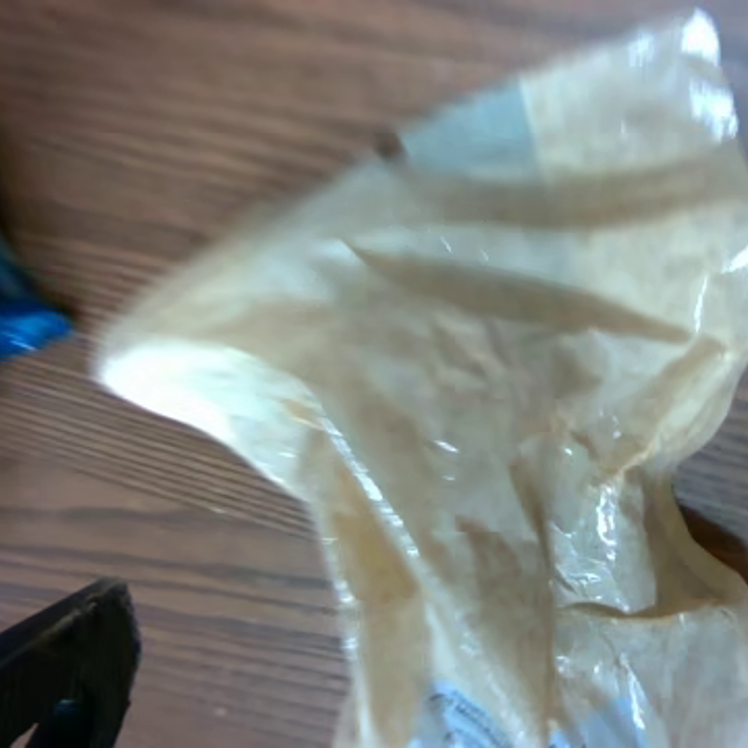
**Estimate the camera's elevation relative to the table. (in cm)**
17.4 centimetres.

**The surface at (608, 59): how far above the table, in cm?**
0.0 centimetres.

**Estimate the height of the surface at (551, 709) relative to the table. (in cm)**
1.6 centimetres.

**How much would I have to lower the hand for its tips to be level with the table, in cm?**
9.5 centimetres.

